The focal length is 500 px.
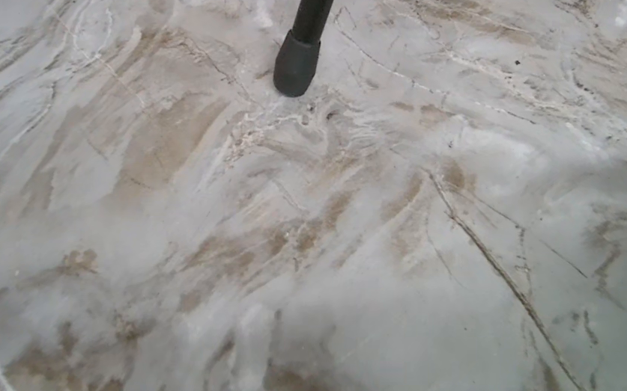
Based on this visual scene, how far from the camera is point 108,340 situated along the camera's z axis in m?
0.165

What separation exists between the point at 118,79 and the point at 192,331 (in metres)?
0.118

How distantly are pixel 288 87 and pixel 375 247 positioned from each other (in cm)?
7.8

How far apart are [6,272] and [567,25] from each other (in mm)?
273

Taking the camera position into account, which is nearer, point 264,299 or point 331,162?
point 264,299

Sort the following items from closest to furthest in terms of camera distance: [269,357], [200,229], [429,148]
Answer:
[269,357] → [200,229] → [429,148]

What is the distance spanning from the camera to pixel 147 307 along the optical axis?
171 millimetres

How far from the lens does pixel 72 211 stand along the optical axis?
189mm

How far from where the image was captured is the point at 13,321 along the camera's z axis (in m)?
0.167

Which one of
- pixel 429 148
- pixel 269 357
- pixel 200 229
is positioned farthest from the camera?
pixel 429 148

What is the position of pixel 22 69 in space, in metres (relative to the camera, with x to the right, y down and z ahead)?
(-0.135, -0.055, 0.226)

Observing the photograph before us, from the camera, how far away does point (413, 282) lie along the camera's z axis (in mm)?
180

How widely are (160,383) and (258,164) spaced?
0.083 metres

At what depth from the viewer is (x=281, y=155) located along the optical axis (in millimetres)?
206

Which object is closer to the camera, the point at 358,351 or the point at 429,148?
the point at 358,351

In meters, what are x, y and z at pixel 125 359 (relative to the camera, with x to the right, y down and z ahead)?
(-0.060, 0.048, 0.162)

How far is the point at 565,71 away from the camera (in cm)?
23.9

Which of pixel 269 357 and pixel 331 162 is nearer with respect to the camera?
pixel 269 357

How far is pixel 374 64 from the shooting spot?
0.775 feet

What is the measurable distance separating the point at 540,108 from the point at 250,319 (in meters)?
0.154

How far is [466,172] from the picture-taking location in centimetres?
20.5

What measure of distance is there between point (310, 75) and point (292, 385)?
11.8 centimetres

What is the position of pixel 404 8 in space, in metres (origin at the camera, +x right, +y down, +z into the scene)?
(0.047, -0.092, 0.260)
